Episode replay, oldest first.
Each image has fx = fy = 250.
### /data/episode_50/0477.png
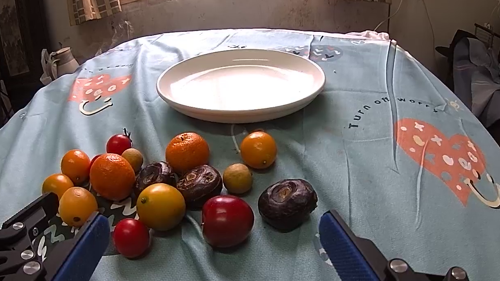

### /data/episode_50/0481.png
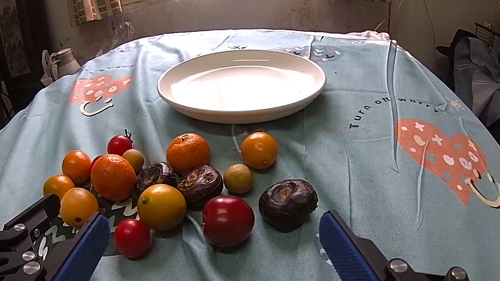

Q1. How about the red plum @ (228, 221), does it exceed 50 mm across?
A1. no

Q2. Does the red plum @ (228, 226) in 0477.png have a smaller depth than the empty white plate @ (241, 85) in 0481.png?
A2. yes

